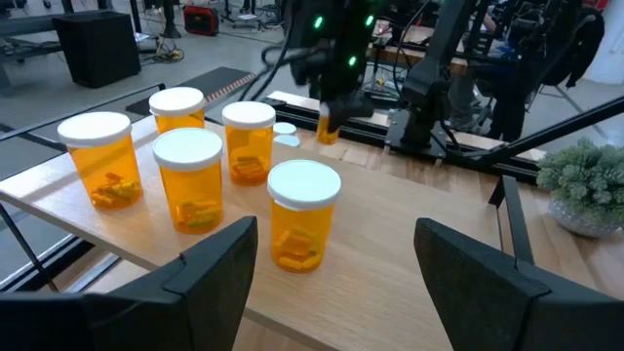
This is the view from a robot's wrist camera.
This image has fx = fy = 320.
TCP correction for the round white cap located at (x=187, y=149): Left by 9 cm and up by 0 cm.
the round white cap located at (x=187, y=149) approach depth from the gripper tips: 10 cm.
